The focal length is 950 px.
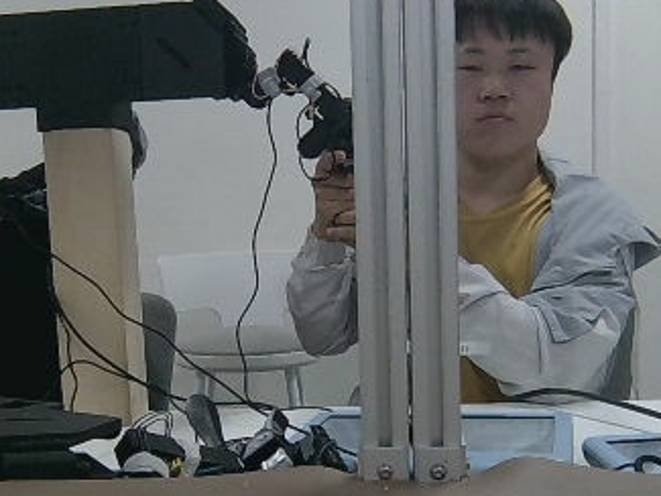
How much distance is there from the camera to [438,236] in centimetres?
59.4

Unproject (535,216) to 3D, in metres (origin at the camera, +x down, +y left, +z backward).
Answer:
(-0.048, -0.320, -1.512)

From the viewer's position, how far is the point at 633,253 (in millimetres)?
1528

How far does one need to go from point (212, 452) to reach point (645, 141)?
189.6cm

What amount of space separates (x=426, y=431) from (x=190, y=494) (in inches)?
6.14

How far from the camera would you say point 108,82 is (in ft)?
4.136

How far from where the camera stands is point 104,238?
1.273m

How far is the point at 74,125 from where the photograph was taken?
4.150ft

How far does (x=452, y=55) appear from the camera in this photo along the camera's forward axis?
586mm

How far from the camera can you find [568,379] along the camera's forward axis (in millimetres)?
1330

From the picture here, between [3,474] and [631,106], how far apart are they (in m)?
2.121

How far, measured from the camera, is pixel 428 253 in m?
0.595

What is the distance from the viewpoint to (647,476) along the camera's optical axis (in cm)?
60.4

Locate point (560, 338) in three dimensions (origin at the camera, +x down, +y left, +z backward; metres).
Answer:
(0.128, -0.321, -1.338)

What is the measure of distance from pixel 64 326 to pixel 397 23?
824mm

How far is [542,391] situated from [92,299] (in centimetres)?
62.7

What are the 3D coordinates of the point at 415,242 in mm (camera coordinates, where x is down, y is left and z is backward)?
(-3, -53, -595)

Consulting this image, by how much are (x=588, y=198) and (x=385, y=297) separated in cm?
99.7
